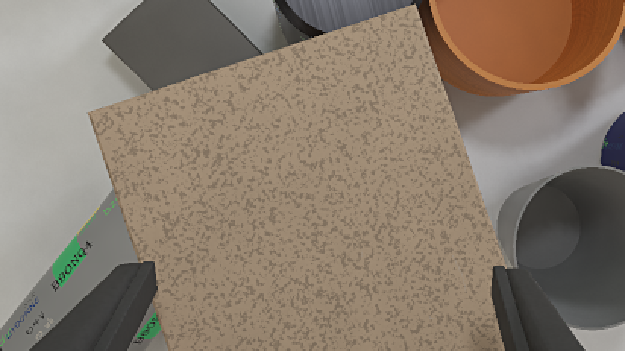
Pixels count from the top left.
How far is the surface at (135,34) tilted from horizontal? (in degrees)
0°
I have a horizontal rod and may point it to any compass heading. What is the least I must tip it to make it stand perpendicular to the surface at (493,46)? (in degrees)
90°
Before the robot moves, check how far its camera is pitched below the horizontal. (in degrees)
87°
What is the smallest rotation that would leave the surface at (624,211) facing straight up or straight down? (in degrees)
80°
